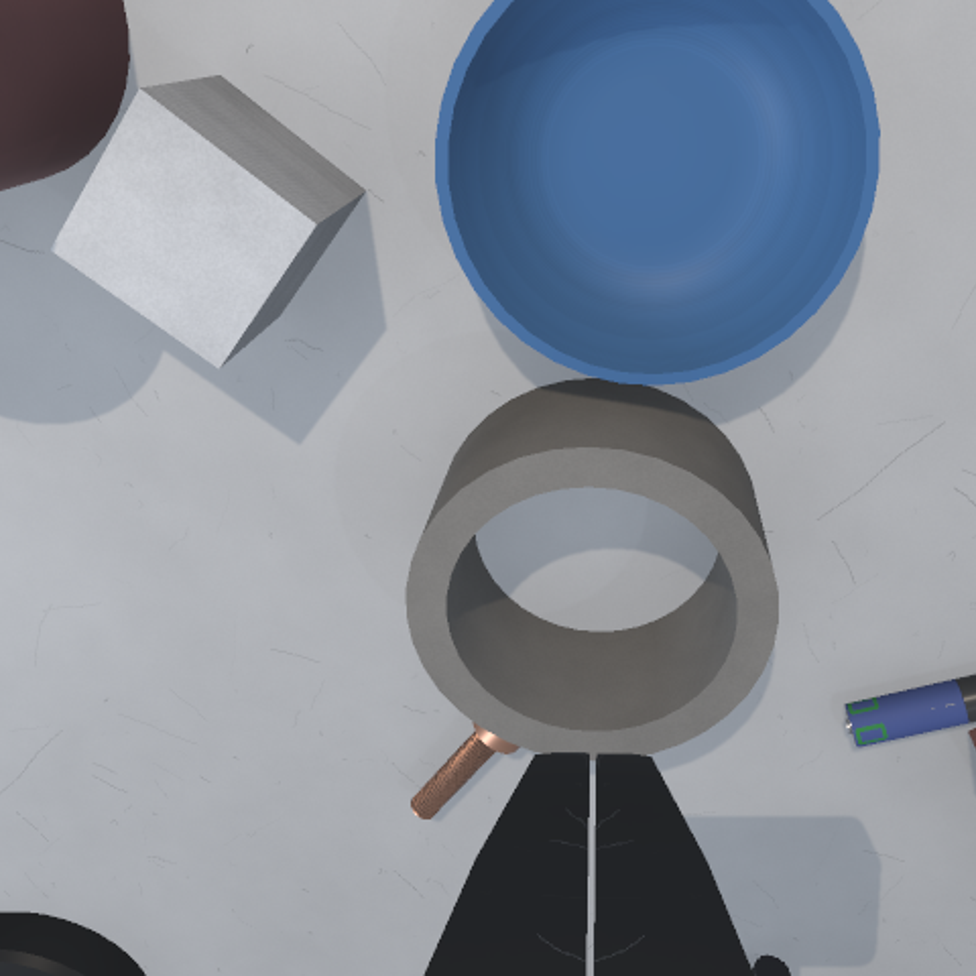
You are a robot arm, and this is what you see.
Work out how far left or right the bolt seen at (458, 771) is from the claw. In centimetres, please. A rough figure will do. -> Left by 5 cm
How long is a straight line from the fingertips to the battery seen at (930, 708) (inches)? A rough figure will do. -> 9 in
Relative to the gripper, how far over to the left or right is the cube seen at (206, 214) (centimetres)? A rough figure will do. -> Left by 9 cm
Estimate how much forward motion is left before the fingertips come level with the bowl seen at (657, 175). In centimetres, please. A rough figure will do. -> 17 cm
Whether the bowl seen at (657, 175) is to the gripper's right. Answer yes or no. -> Yes
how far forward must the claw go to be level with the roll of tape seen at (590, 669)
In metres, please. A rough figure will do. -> 0.15 m
